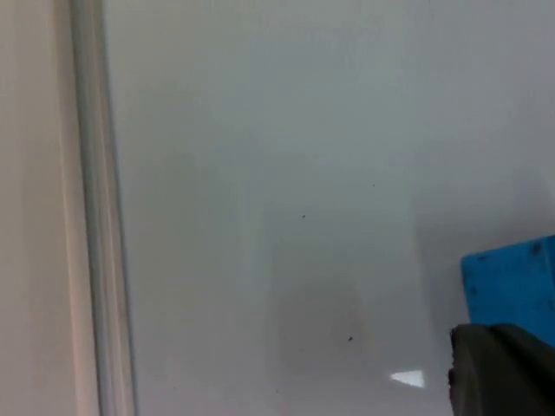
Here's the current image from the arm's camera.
In this image, the depth of the blue cube at (511,281) is roughly 161 mm.
In this image, the depth of point (268,35) is roughly 207 mm.
In this image, the depth of point (38,239) is roughly 181 mm.
In this image, the depth of point (25,183) is roughly 186 mm.
In this image, the depth of point (35,348) is roughly 173 mm.
